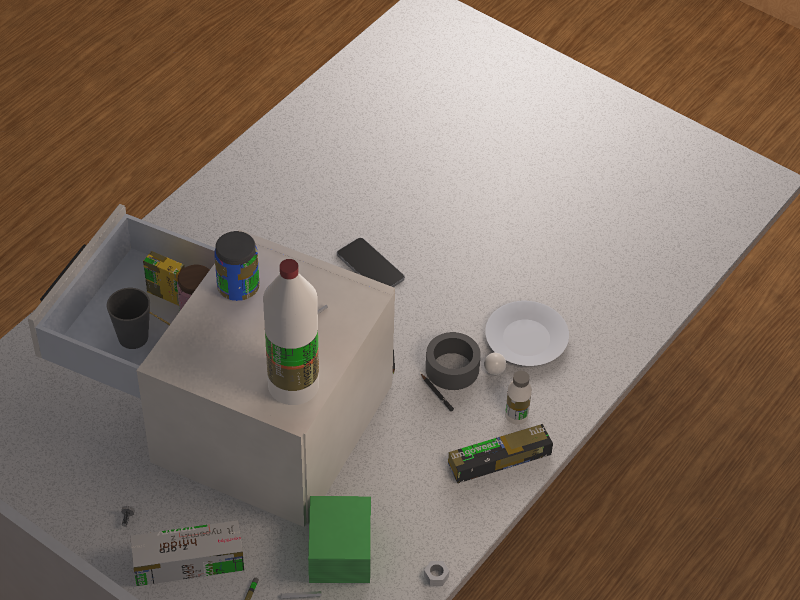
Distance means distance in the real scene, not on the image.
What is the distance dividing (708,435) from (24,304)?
1.673m

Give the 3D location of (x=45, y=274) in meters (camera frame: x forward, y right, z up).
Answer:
(4.399, -0.877, 0.063)

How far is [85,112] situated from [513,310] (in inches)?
67.94

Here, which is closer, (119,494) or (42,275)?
(119,494)

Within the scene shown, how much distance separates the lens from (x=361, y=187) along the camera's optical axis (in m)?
3.744

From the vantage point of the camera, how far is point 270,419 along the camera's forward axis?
3.010 meters

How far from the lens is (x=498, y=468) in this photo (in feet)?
10.761

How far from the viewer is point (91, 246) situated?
327.9 cm

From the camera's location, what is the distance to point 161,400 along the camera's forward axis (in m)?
3.106

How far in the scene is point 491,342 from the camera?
3.461 metres

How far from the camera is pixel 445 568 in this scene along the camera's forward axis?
312.7 centimetres

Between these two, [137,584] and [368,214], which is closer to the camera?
[137,584]

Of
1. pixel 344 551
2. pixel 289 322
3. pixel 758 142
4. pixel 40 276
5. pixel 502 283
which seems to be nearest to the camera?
pixel 289 322

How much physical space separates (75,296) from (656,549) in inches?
57.01

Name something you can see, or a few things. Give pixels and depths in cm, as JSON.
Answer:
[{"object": "ball", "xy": [495, 363], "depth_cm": 340.1}, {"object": "box", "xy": [187, 553], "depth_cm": 308.4}]

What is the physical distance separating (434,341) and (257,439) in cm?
50.5

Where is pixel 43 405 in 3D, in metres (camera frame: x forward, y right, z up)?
(3.361, -0.674, -0.199)

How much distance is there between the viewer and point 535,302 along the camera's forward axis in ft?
11.568
